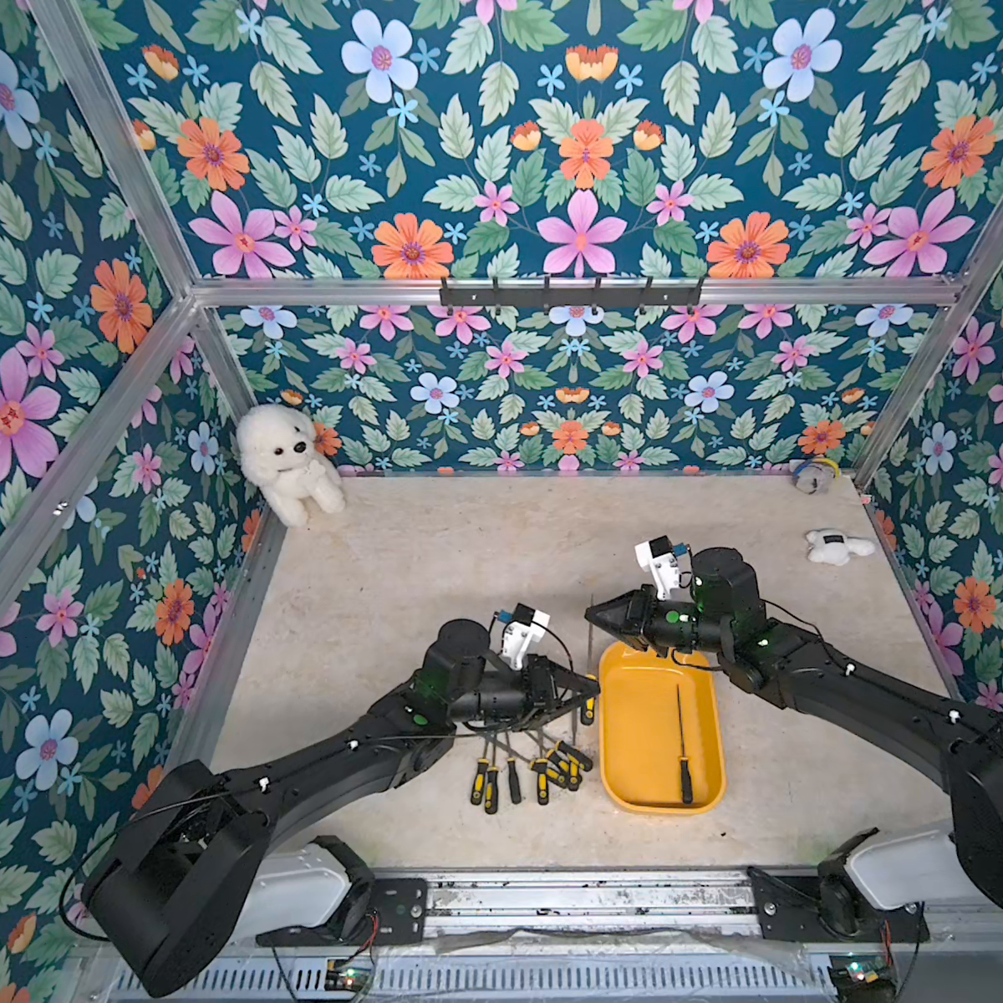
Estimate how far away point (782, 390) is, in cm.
112.0
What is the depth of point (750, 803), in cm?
84.0
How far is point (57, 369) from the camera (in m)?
0.722
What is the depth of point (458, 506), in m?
1.187
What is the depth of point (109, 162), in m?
0.794
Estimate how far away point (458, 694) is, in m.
0.654
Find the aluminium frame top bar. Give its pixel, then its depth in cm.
(196, 293), 94.4 cm
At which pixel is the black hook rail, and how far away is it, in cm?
(648, 297), 93.4 cm
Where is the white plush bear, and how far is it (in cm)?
(275, 444), 103.5 cm
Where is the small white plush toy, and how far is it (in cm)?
(823, 546), 108.3 cm
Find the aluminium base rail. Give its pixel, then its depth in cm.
(690, 935), 73.8 cm
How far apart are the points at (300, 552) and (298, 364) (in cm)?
33.4
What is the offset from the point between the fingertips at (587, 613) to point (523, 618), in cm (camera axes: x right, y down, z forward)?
-8.3, 0.1, -4.6
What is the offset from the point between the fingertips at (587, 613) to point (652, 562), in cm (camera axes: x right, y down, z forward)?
8.2, -6.9, -2.5
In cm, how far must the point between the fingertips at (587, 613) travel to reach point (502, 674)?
19.0
